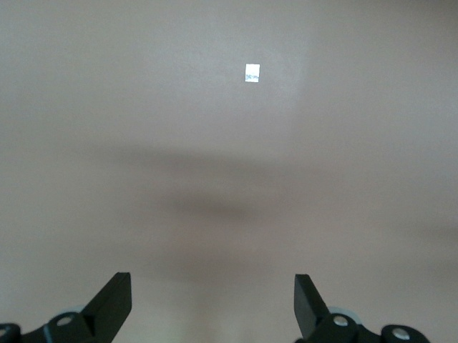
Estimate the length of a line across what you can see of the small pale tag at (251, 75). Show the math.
Actual size ≈ 3.2 cm
Endpoints: (251, 82), (253, 64)
Apparent size = √((253 - 251)² + (82 - 64)²) = 18 px
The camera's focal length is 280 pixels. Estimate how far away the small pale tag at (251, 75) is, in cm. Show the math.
Depth = focal length × actual size / apparent size = 280 × 3.2 / 18 = 49.8 cm
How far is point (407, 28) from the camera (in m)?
0.483
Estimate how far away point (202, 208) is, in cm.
55.5
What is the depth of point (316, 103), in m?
0.510
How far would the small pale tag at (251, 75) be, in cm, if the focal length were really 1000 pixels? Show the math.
Depth = focal length × actual size / apparent size = 1000 × 3.2 / 18 = 177.8 cm
